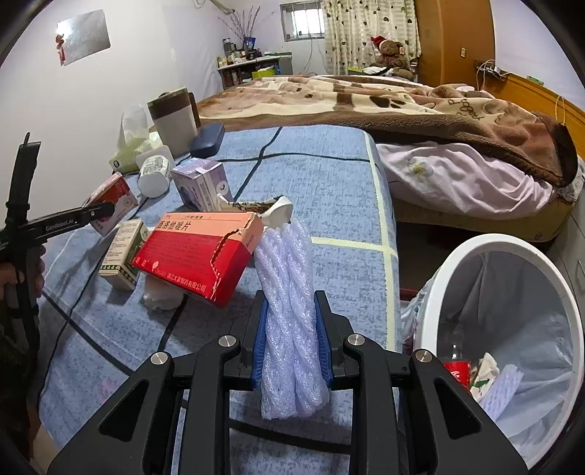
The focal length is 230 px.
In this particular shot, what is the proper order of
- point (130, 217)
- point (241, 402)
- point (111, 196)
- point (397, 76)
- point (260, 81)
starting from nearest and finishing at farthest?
point (241, 402)
point (111, 196)
point (130, 217)
point (260, 81)
point (397, 76)

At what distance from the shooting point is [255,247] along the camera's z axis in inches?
5.09

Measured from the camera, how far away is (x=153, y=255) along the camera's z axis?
0.15m

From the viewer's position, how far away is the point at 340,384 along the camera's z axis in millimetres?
65

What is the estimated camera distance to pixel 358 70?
1.73 m

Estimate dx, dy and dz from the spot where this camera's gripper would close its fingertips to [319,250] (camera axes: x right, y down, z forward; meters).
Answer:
(0.026, -0.029, 0.056)

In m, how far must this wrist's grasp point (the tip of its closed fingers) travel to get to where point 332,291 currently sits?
0.04

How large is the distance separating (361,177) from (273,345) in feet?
0.72

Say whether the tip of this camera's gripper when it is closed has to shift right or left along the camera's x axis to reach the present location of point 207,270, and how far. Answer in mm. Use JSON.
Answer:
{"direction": "left", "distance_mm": 45}

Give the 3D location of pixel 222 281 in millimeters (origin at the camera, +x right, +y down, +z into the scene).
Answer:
(-33, 21, 113)

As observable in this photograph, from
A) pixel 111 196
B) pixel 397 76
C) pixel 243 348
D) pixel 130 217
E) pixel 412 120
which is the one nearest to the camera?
pixel 243 348

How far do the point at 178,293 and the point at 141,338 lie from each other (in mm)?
56

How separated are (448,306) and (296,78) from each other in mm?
1395

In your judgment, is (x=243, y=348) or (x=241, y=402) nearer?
(x=243, y=348)

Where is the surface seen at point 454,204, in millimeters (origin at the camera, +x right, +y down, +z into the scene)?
(385, -88, 408)

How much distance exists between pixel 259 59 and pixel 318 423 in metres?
2.59

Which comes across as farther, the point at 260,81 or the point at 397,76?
the point at 397,76

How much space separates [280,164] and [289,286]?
0.22 metres

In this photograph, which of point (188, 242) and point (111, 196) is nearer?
point (188, 242)

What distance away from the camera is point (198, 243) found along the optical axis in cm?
13.4

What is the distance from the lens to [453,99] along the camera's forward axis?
58.1 centimetres

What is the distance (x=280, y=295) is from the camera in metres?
0.11

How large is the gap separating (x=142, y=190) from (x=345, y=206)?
0.28 meters

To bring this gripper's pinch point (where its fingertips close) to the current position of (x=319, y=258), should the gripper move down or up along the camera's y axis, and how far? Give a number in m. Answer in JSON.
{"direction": "up", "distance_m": 0.024}

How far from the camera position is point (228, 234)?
0.419 feet

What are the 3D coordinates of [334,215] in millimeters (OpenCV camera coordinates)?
(46, -26, 212)

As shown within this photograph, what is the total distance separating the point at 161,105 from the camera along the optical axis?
0.31m
